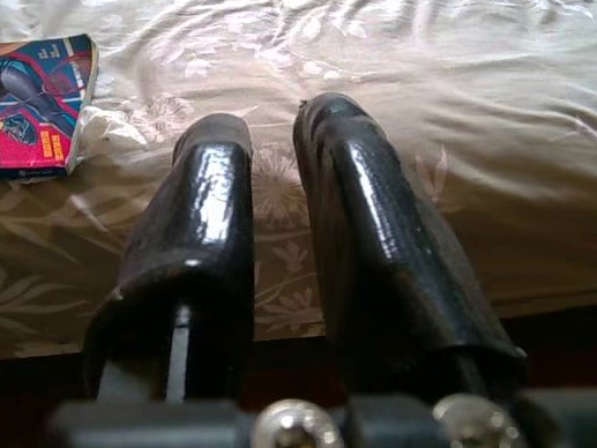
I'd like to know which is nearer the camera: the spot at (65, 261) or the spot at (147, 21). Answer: The spot at (65, 261)
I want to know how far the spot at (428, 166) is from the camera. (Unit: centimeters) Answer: 40.5 cm
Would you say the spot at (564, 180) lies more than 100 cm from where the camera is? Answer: Nope
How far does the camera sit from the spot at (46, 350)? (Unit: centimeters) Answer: 48.6 cm
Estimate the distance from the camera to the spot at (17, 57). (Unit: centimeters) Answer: 39.7 cm
